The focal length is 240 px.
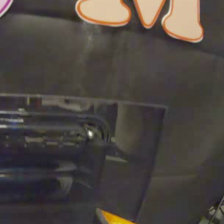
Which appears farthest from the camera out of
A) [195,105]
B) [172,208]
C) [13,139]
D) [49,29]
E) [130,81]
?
[172,208]

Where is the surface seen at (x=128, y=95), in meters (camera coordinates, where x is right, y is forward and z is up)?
(0.036, 0.501, 0.038)

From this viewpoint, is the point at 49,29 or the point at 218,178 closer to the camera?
the point at 49,29

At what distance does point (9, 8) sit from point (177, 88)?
40.0cm

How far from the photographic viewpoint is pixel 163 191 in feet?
2.096

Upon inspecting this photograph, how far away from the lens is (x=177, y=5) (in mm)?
483

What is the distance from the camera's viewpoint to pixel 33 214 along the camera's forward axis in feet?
0.915

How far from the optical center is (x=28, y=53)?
395mm

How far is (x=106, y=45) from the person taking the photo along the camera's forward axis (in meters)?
0.449

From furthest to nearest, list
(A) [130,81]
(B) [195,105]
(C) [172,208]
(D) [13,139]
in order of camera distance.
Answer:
(C) [172,208] → (B) [195,105] → (A) [130,81] → (D) [13,139]

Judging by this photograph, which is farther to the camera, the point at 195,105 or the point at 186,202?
the point at 186,202

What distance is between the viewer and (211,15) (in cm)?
54.0

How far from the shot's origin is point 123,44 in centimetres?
46.3

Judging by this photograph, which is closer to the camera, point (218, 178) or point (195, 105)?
point (195, 105)

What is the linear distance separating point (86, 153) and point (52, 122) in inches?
2.42

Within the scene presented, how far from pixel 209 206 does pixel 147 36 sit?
2.289 ft

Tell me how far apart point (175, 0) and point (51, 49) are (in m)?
0.313

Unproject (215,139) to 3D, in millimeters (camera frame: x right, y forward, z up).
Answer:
(310, 657, -86)

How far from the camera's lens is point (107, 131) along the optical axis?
0.280 metres

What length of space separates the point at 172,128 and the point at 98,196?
324 millimetres

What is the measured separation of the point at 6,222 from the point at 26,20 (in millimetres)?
375

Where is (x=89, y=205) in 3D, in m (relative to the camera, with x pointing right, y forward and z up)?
(-0.024, 0.307, -0.146)

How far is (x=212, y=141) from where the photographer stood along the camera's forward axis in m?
0.654
